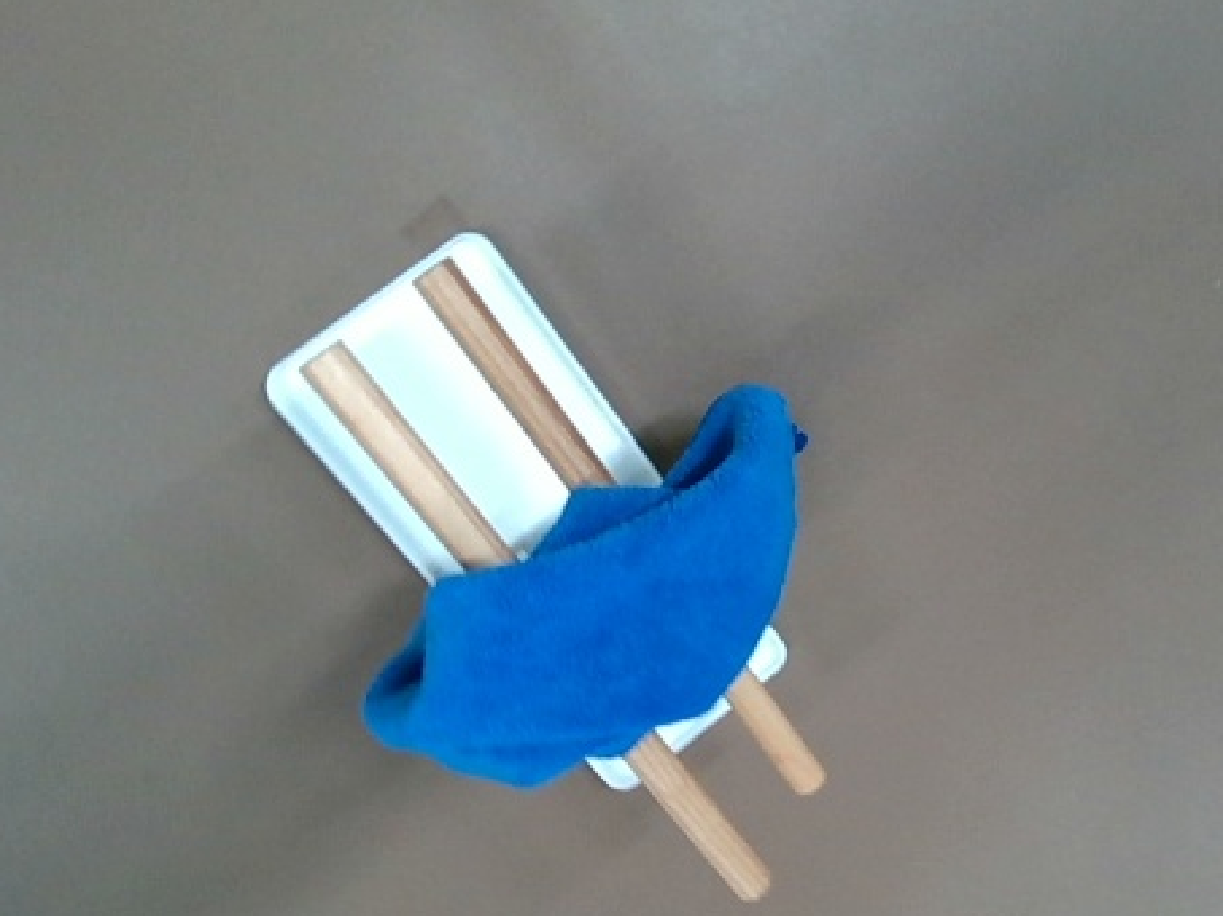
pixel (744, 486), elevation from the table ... 13.1 centimetres
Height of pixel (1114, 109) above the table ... 0.0 centimetres
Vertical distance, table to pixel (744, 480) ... 13.1 centimetres
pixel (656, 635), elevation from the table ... 15.3 centimetres
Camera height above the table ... 44.8 centimetres
